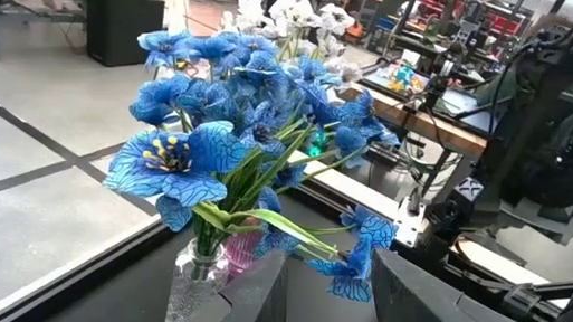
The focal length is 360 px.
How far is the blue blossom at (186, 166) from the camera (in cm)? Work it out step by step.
Actual size ≈ 3.4 cm
Edges: (105, 179), (241, 158)
Apparent size = √((241 - 105)² + (179 - 158)²) = 138 px
Distance = focal length · actual size / apparent size = 360 · 3.4 / 138 = 8.9 cm
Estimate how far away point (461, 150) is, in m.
1.560
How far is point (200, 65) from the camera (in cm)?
26.0
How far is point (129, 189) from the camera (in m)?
0.084
